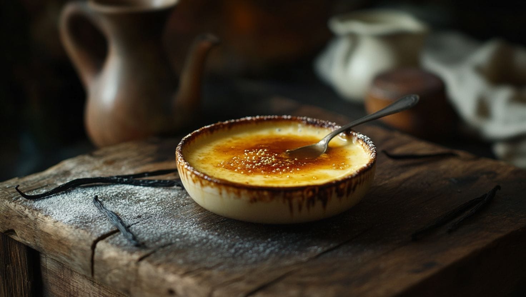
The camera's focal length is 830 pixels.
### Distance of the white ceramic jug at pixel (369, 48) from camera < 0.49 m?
No.

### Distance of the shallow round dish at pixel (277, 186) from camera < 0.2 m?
No.

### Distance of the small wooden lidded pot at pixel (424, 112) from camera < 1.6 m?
Yes.

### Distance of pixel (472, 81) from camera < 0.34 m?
No.

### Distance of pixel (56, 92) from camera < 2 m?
Yes.

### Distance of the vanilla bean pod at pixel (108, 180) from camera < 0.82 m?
Yes.

